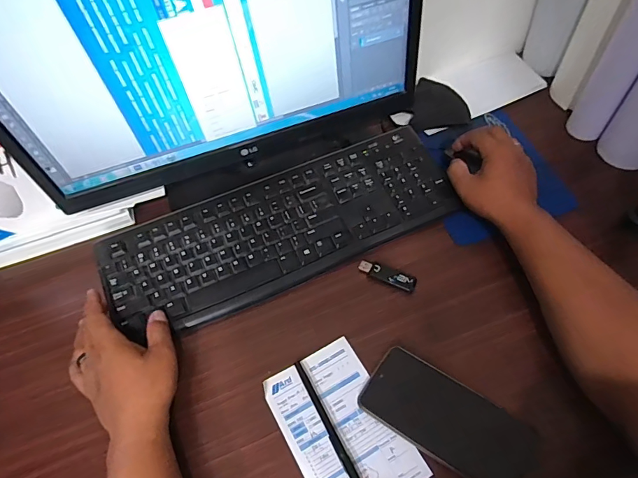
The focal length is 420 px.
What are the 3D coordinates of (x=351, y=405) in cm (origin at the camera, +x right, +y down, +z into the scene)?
(3.4, 17.3, 41.1)

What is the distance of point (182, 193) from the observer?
0.57 metres

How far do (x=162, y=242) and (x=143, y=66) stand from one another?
0.645 feet

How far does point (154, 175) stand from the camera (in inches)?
20.09

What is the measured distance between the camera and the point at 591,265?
409mm

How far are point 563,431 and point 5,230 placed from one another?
0.64 meters

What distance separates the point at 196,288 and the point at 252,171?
19.7 cm

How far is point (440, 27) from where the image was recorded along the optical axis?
2.097ft

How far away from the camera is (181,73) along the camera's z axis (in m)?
0.43

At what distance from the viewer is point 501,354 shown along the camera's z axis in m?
0.42

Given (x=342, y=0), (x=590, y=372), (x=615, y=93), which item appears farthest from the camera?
(x=615, y=93)

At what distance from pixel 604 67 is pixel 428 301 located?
393mm

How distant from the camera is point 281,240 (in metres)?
0.51

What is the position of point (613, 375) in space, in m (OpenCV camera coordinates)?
(0.270, 0.126, 0.358)

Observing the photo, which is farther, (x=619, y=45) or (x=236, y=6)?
(x=619, y=45)

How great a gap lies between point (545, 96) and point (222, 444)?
0.67m

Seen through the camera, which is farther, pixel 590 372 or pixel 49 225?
pixel 49 225

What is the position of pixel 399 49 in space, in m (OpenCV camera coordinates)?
(0.093, -0.213, 0.491)

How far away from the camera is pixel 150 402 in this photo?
14.83 inches

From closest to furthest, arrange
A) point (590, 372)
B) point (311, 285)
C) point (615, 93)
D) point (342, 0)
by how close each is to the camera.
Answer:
point (590, 372)
point (342, 0)
point (311, 285)
point (615, 93)

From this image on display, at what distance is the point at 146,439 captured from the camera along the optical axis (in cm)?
35.5

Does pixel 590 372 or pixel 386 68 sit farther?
pixel 386 68

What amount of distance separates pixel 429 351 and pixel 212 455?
0.25 meters
